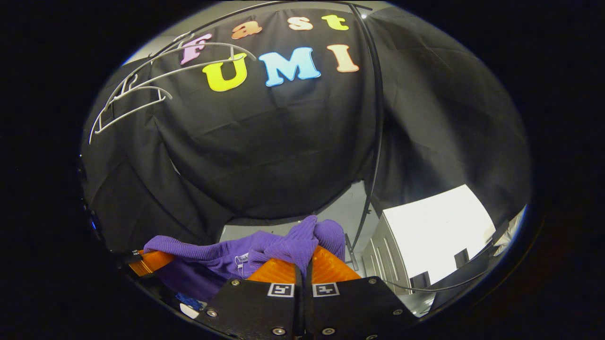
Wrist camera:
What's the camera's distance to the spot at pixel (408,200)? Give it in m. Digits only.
0.847
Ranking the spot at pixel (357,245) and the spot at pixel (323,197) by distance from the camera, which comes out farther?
spot at pixel (323,197)
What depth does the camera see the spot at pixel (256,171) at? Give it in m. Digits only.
0.972
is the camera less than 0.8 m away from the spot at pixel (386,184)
nope
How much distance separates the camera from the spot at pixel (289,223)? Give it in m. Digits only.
1.030
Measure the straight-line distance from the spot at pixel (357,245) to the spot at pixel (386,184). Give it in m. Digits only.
0.565
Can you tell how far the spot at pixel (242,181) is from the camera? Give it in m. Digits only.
0.982
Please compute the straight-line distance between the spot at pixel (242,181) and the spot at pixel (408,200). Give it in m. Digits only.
1.158
